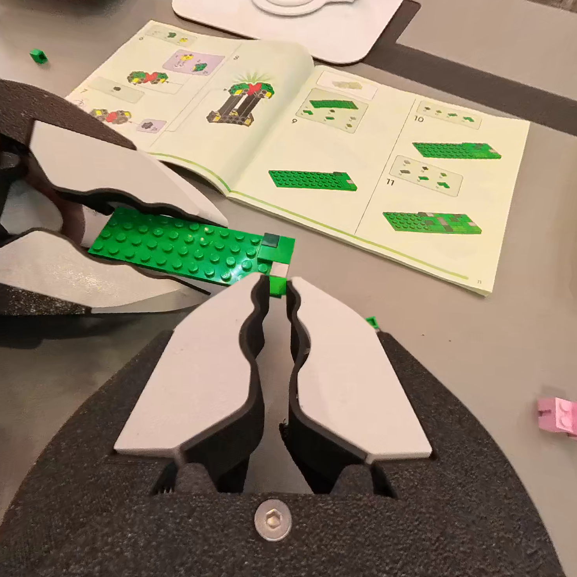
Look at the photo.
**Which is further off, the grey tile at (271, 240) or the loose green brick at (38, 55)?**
the loose green brick

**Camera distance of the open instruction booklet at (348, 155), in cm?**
26.7cm

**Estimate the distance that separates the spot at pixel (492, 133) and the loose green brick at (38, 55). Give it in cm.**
42.5cm

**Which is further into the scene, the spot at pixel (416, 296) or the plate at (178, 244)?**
the spot at pixel (416, 296)

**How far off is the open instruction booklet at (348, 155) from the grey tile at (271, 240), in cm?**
14.9cm

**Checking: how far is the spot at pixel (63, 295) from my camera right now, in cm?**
13.5cm

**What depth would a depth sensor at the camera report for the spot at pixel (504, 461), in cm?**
6.2cm

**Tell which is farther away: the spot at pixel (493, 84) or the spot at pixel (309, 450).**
the spot at pixel (493, 84)

